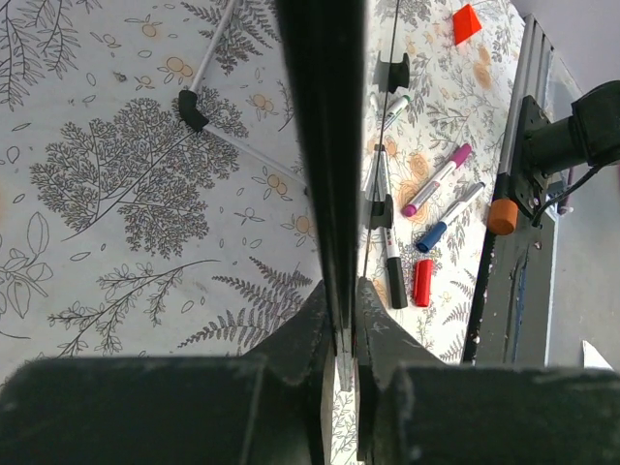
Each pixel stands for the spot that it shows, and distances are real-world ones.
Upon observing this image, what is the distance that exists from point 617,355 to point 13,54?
736 millimetres

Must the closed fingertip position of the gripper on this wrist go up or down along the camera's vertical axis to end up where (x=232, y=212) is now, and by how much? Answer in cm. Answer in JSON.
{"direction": "up", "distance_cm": 3.3}

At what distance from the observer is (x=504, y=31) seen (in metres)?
0.60

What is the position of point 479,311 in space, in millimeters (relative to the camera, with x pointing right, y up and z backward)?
(167, -78, -397)

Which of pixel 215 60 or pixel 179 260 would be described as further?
pixel 215 60

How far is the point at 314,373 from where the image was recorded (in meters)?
0.07

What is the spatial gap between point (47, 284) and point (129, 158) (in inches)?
3.09

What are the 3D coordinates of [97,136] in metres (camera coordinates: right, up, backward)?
(-0.115, 0.052, -0.237)

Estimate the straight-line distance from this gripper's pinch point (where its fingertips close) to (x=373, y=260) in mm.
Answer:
187

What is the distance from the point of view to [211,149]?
27.4 cm

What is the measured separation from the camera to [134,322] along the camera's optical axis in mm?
224

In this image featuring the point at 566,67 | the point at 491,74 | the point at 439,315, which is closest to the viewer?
the point at 439,315

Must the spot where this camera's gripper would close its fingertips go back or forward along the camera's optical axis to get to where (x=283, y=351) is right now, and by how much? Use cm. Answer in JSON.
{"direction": "back", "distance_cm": 6.4}

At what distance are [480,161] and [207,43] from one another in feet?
1.05

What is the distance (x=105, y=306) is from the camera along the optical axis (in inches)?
8.61

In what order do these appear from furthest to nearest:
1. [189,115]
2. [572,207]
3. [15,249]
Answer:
[572,207]
[189,115]
[15,249]

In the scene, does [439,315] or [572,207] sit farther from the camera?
[572,207]

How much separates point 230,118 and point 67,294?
14.6 centimetres

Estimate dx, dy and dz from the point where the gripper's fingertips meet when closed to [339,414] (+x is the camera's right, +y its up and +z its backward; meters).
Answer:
(-0.004, -0.029, 0.037)

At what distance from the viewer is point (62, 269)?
212mm

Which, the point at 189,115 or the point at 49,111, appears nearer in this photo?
the point at 49,111

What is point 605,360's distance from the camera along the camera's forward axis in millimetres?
528

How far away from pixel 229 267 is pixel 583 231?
1.874ft

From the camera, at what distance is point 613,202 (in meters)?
0.70

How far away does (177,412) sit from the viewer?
3.3 centimetres

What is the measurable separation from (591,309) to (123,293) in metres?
0.59

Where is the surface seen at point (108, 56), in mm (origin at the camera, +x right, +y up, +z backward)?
(-116, 101, -251)
